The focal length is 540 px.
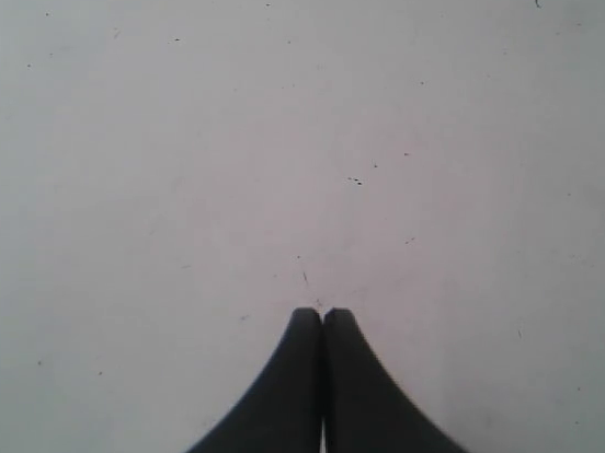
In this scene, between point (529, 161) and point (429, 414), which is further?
point (529, 161)

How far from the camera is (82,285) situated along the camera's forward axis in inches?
11.00

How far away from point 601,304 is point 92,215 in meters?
0.264

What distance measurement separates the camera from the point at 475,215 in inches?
11.00

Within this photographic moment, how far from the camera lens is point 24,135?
0.361 metres

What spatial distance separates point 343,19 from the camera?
0.408 metres

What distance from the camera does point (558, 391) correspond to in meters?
0.222

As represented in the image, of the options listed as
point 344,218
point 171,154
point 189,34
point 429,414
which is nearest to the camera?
point 429,414

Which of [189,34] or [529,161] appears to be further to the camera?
[189,34]

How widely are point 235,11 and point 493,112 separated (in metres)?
0.225

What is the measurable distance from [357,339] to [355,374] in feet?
0.039

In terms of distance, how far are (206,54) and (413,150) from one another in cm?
18.1

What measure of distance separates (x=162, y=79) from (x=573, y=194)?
0.277 meters

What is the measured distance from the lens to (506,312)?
0.801 feet

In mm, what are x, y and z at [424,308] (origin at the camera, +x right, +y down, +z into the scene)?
(56, 38, 250)

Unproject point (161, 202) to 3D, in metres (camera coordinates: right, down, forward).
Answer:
(-0.080, -0.014, 0.309)

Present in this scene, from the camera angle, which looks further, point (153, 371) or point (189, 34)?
point (189, 34)

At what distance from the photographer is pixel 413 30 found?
0.390m

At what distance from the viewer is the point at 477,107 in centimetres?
33.1

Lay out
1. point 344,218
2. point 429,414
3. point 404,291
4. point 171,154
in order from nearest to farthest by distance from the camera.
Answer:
point 429,414 → point 404,291 → point 344,218 → point 171,154

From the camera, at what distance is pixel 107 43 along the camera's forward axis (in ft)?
1.381

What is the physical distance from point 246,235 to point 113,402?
99mm

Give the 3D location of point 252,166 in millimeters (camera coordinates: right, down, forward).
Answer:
(-30, -35, 319)
